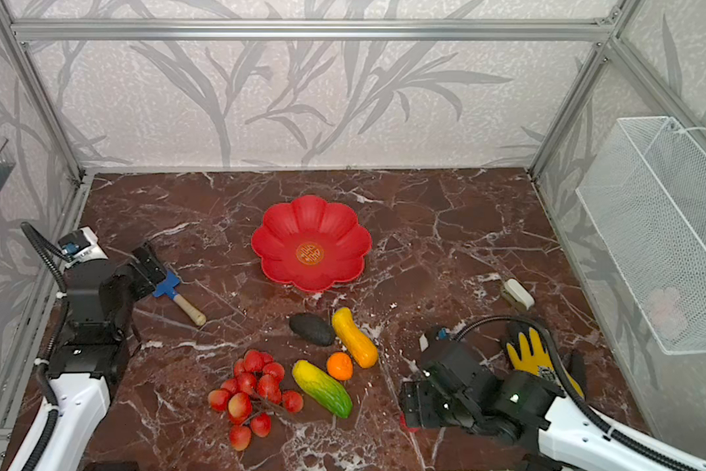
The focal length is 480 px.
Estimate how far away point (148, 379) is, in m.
0.90
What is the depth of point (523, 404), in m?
0.57
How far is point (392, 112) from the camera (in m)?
1.15
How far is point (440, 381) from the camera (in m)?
0.65
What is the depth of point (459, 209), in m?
1.17
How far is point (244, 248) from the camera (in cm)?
108.8
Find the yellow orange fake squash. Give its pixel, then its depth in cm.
(365, 350), 90.0 cm
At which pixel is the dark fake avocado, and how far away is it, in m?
(319, 331), 0.911 m
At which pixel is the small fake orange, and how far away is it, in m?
(340, 364), 0.875 m
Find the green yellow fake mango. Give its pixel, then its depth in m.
(325, 389), 0.845 m
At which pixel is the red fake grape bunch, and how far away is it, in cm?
(250, 399), 81.5 cm
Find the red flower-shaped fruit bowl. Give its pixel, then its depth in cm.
(311, 243), 110.4 cm
